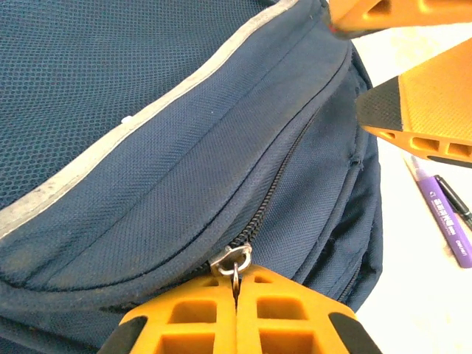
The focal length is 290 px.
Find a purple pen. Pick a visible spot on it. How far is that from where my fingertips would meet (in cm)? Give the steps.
Where the fingertips would meet: at (235, 280), depth ~ 9.4 cm
Purple pen: at (456, 237), depth ~ 27.6 cm
Forward = object depth - fingertip depth = 27.6 - 9.4 = 18.2 cm
Right of the fingertips ~ 21.6 cm
Down from the fingertips ~ 2.7 cm
Distance = sqrt(forward**2 + right**2 + down**2) = sqrt(18.2**2 + 21.6**2 + 2.7**2) = 28.4 cm
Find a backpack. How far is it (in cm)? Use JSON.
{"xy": [174, 130], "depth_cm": 9.6}
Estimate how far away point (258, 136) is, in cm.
10.4
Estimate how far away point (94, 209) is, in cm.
8.1
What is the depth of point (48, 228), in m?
0.08
